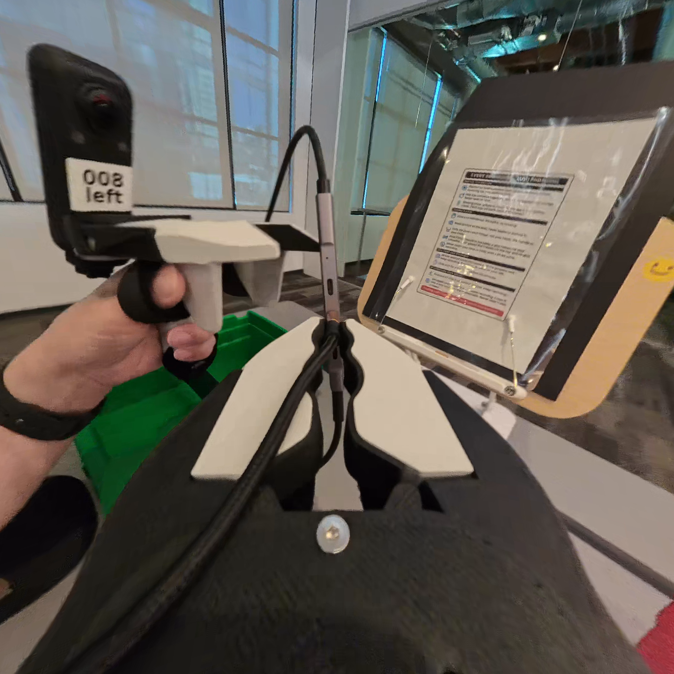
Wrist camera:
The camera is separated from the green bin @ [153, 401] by 17.5 inches.
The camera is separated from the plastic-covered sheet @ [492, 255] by 14.6 inches.
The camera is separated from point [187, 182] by 99.7 inches.
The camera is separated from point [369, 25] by 100.5 inches.
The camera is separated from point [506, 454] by 2.7 inches.
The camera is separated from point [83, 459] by 9.8 inches.
